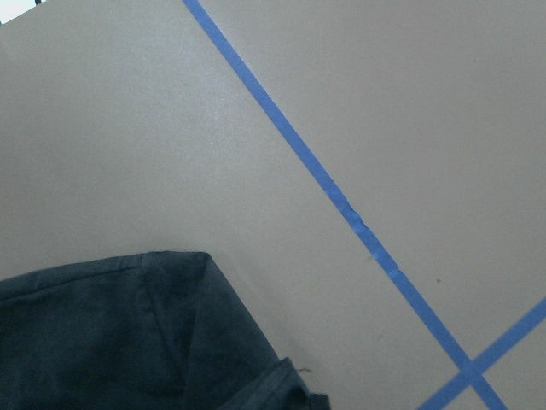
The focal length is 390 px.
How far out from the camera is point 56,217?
0.882 feet

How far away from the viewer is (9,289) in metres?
0.252

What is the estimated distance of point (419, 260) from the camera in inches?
10.67

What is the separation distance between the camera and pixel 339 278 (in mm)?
266

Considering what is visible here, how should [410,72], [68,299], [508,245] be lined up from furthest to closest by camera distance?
[410,72]
[508,245]
[68,299]

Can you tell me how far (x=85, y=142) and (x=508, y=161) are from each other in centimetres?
30.9

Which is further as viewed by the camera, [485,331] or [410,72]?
[410,72]

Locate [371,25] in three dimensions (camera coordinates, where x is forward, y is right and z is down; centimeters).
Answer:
(31.3, 7.7, -14.2)

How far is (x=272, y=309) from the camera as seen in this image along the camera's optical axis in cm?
26.0

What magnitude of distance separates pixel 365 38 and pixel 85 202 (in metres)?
0.242

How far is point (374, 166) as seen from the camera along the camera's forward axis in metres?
0.285

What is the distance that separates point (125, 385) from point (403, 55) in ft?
1.000

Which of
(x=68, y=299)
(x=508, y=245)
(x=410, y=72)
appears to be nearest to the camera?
(x=68, y=299)

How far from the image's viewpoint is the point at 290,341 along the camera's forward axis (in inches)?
10.08

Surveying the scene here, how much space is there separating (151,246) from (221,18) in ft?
0.604

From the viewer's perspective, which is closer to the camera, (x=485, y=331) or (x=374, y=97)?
(x=485, y=331)

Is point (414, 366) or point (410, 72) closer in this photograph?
point (414, 366)

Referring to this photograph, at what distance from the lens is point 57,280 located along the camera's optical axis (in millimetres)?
251

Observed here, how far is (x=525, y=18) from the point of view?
0.320 metres

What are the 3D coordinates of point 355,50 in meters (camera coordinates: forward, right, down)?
(0.307, 0.063, -0.119)

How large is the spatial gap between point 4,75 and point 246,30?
0.608 ft

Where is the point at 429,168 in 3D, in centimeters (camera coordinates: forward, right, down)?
(28.6, 11.3, -2.5)

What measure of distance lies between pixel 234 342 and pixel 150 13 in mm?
254
